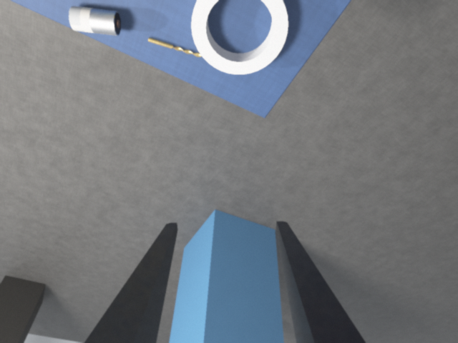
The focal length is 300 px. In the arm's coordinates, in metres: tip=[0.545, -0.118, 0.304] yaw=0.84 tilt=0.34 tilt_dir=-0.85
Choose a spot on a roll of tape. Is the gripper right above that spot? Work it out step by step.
Roll of tape: pixel (239, 59)
Spot straight below the gripper: (237, 16)
Offset right in the picture: about 0.003 m
Offset up in the picture: about -0.045 m
Picture right, in the arm's axes = (cos(yaw), sin(yaw)) = (cos(0.84), sin(0.84)) = (0.667, 0.745)
Picture up, in the arm's axes = (-sin(yaw), cos(yaw)) = (-0.745, 0.667)
Move = offset right * picture right + offset up * picture up = 0.003 * (0.667, 0.745) + (-0.045) * (-0.745, 0.667) = (0.036, -0.028) m
New position = tip + move = (0.545, -0.118) + (0.036, -0.028) = (0.581, -0.146) m
Distance to move = sqrt(0.036^2 + (-0.028)^2) = 0.046 m
Lined up (within 0.02 m)? 0.046 >= 0.02, so no
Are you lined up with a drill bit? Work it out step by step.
Drill bit: pixel (172, 46)
Spot straight below the gripper: (237, 16)
Offset right in the picture: about -0.081 m
Offset up in the picture: about -0.034 m
Picture right, in the arm's axes = (cos(yaw), sin(yaw)) = (cos(0.84), sin(0.84)) = (0.667, 0.745)
Picture up, in the arm's axes = (-sin(yaw), cos(yaw)) = (-0.745, 0.667)
Move = offset right * picture right + offset up * picture up = -0.081 * (0.667, 0.745) + (-0.034) * (-0.745, 0.667) = (-0.029, -0.083) m
New position = tip + move = (0.545, -0.118) + (-0.029, -0.083) = (0.516, -0.201) m
Distance to move = sqrt((-0.029)^2 + (-0.083)^2) = 0.088 m
Lined up (within 0.02 m)? 0.088 >= 0.02, so no
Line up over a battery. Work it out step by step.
Battery: pixel (94, 21)
Spot straight below the gripper: (237, 16)
Offset right in the picture: about -0.160 m
Offset up in the picture: about 0.004 m
Picture right, in the arm's axes = (cos(yaw), sin(yaw)) = (cos(0.84), sin(0.84)) = (0.667, 0.745)
Picture up, in the arm's axes = (-sin(yaw), cos(yaw)) = (-0.745, 0.667)
Move = offset right * picture right + offset up * picture up = -0.160 * (0.667, 0.745) + 0.004 * (-0.745, 0.667) = (-0.110, -0.117) m
New position = tip + move = (0.545, -0.118) + (-0.110, -0.117) = (0.435, -0.235) m
Distance to move = sqrt((-0.110)^2 + (-0.117)^2) = 0.161 m
Lined up already (within 0.02 m)? 0.161 >= 0.02, so no
